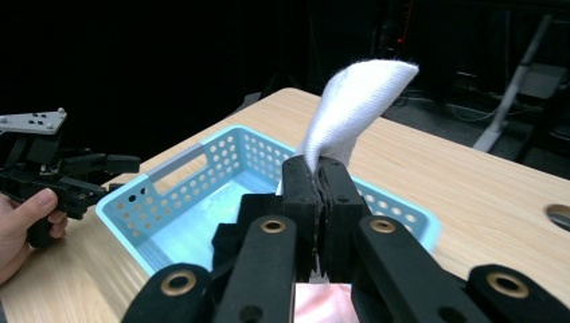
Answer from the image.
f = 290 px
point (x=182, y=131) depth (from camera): 1.3 m
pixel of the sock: (x=352, y=106)
